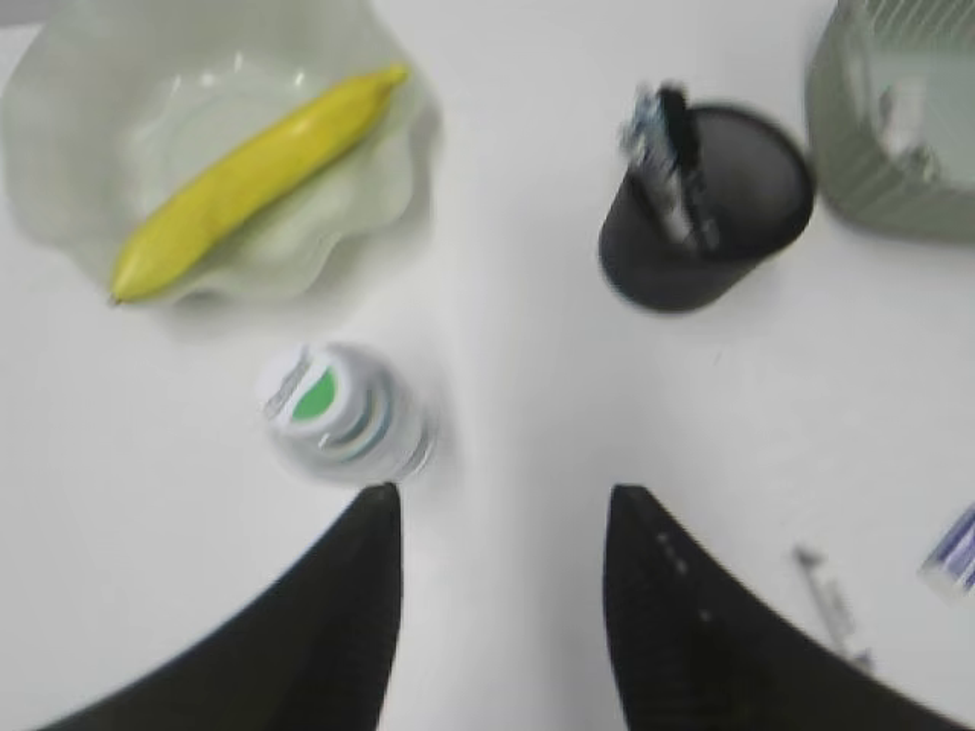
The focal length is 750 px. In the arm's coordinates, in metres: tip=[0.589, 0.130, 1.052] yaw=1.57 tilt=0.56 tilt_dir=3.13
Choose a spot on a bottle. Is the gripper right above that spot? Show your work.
Bottle: at (328, 404)
Where the gripper would land: (491, 506)
Offset right in the image ≈ -0.053 m
Offset up in the image ≈ 0.036 m
Image right, in the arm's axes = (cos(yaw), sin(yaw)) = (cos(1.57), sin(1.57)) = (0.001, 1.000)
Image up, in the arm's axes = (-sin(yaw), cos(yaw)) = (-1.000, 0.001)
Move = offset right * image right + offset up * image up = -0.053 * (0.001, 1.000) + 0.036 * (-1.000, 0.001) = (-0.036, -0.053) m
Goal = tip + move = (0.589, 0.130) + (-0.036, -0.053) = (0.553, 0.077) m
Distance to move = sqrt((-0.036)^2 + (-0.053)^2) = 0.064 m
Lined up (within 0.02 m)? 0.064 >= 0.02, so no
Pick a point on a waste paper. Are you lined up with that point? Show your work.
Waste paper: at (914, 114)
Where the gripper would land: (491, 506)
Offset right in the image ≈ 0.246 m
Offset up in the image ≈ 0.225 m
Image right, in the arm's axes = (cos(yaw), sin(yaw)) = (cos(1.57), sin(1.57)) = (0.001, 1.000)
Image up, in the arm's axes = (-sin(yaw), cos(yaw)) = (-1.000, 0.001)
Move = offset right * image right + offset up * image up = 0.246 * (0.001, 1.000) + 0.225 * (-1.000, 0.001) = (-0.225, 0.246) m
Goal = tip + move = (0.589, 0.130) + (-0.225, 0.246) = (0.364, 0.376) m
Distance to move = sqrt((-0.225)^2 + 0.246^2) = 0.333 m
Lined up (within 0.02 m)? 0.333 >= 0.02, so no
